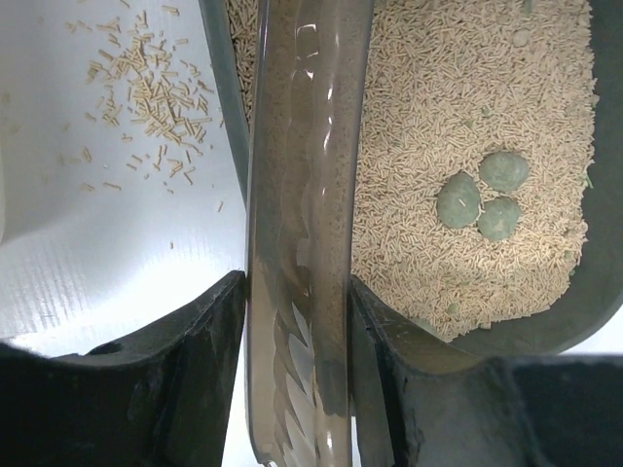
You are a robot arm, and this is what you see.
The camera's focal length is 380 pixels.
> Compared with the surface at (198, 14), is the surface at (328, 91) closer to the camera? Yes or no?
yes
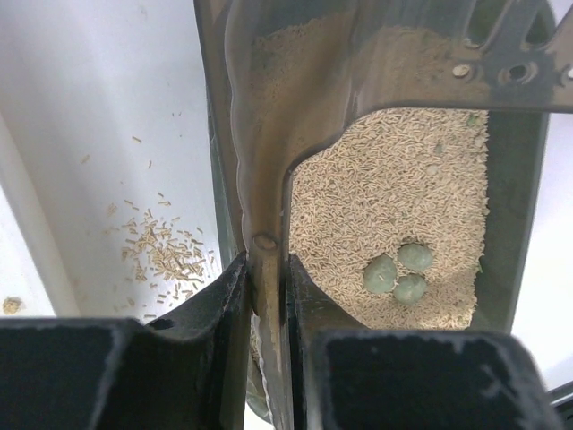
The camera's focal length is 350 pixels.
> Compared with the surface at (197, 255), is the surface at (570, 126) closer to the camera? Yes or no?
no
